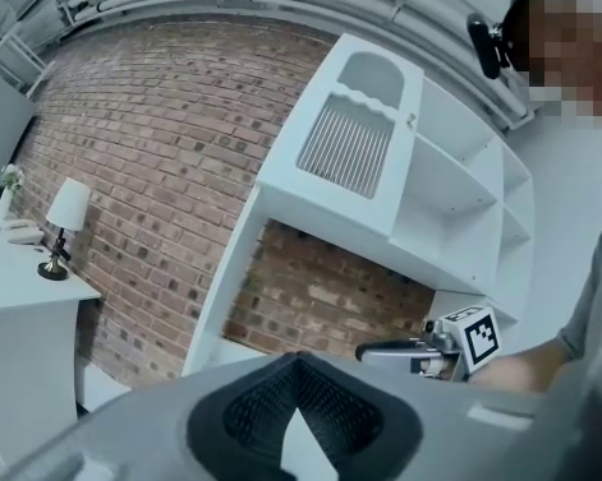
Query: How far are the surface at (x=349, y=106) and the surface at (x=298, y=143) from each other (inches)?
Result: 7.4 inches
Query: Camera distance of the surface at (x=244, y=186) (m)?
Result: 0.701 metres
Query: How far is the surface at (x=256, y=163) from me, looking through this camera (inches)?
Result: 28.3 inches
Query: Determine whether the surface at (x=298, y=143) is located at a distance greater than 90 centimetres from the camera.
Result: no
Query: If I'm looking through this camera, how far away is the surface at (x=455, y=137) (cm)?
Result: 65.3 centimetres
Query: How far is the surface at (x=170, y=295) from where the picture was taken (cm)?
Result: 61.5 centimetres
